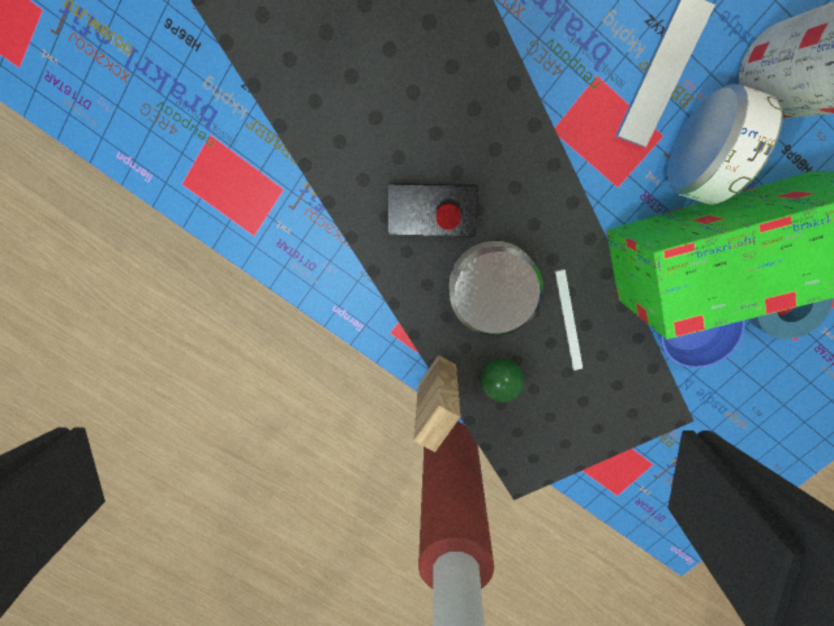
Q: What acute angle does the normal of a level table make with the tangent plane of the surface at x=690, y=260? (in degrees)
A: 90
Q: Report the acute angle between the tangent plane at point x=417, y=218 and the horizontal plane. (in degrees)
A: 0
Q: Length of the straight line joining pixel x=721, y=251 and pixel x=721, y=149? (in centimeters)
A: 7.3
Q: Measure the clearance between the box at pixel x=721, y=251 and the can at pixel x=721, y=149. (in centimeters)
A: 0.8
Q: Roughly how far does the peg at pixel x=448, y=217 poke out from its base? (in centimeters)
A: 1.5
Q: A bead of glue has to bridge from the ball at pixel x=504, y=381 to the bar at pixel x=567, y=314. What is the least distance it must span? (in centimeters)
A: 5.4
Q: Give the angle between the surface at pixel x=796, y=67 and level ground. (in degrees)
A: 90
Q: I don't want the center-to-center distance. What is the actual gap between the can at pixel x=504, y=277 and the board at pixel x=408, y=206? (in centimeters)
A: 0.9
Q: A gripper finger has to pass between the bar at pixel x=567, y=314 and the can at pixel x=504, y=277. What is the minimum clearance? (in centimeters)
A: 1.7
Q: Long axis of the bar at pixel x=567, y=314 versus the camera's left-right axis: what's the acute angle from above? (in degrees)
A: 75
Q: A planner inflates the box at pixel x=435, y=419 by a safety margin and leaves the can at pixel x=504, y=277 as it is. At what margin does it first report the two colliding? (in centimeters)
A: 5.0
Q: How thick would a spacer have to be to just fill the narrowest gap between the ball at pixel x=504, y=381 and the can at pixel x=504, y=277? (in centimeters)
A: 3.1
